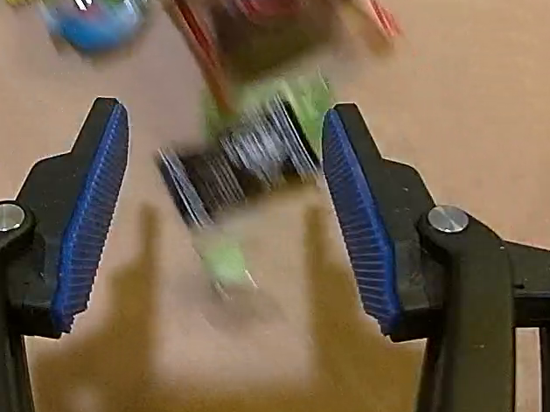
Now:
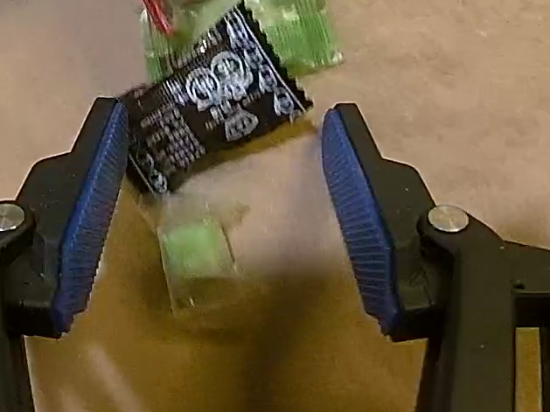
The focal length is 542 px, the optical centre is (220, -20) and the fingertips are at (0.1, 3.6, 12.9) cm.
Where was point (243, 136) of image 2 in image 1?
[275, 189]
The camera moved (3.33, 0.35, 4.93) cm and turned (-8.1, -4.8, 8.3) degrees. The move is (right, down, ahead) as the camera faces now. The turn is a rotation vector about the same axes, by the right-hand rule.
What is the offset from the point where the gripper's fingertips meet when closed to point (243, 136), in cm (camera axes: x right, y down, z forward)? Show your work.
In image 1: (275, 189)
Lens distortion: noticeable, but triangulation still works here
Without the rotation = (275, 189) rotated by (8.1, 4.8, -8.3) degrees = (342, 95)
Parallax in x = 342 - 243 = 99 px
Pixels from centre = 342 - 220 = 122 px
Depth = (focal length · move right - pixels from centre · move ahead) / parallax = (542 · 3.33 - 122 · 4.93) / 99 = (1804.86 - 601.46) / 99 = 1203.4 / 99 = 12.2 cm
Right of the camera = (x - centre x) · depth / focal length = (243 - 220) · 12.2 / 542 = 0.5 cm
Down from the camera = (y - centre y) · depth / focal length = (136 - (-20)) · 12.2 / 542 = 3.5 cm
Offset = (right, down, depth) - fingertips = (0.5, 3.5, 12.2) - (0.1, 3.6, 12.9) = (0.4, -0.1, -0.7) cm
Would the fingertips close on that exact spot? yes
